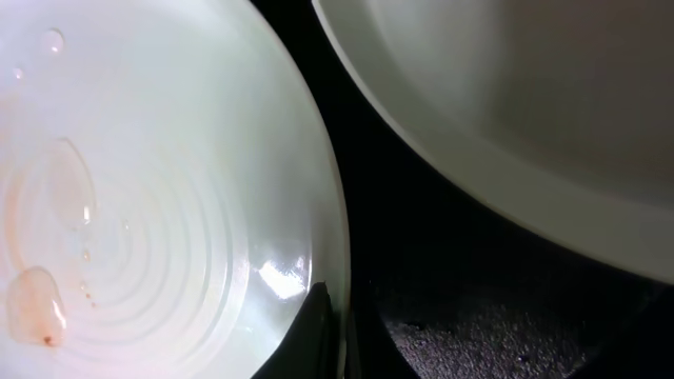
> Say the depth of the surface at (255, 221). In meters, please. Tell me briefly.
From the lens, the surface at (255, 221) is about 0.112 m away.
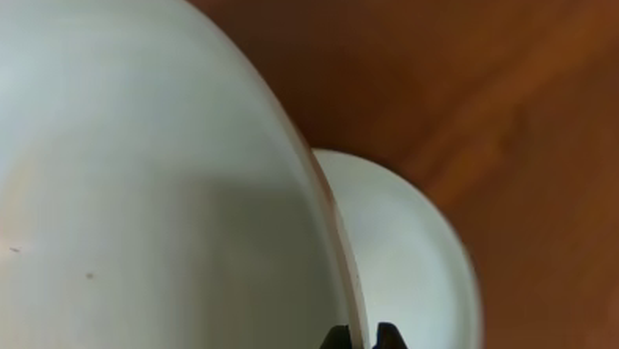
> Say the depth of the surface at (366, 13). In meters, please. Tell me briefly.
From the lens, the surface at (366, 13) is about 0.351 m away.
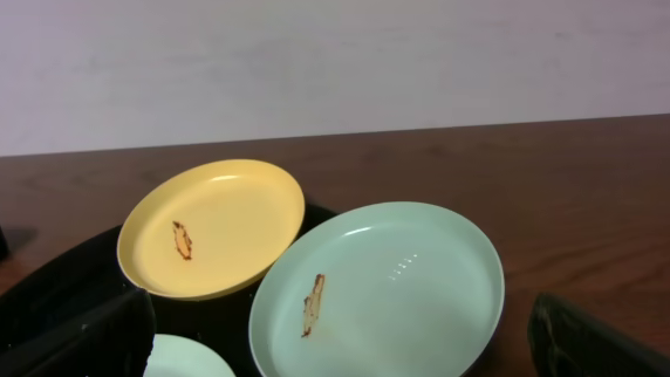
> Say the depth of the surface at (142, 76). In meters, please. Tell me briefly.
From the lens, the surface at (142, 76) is about 0.564 m away.
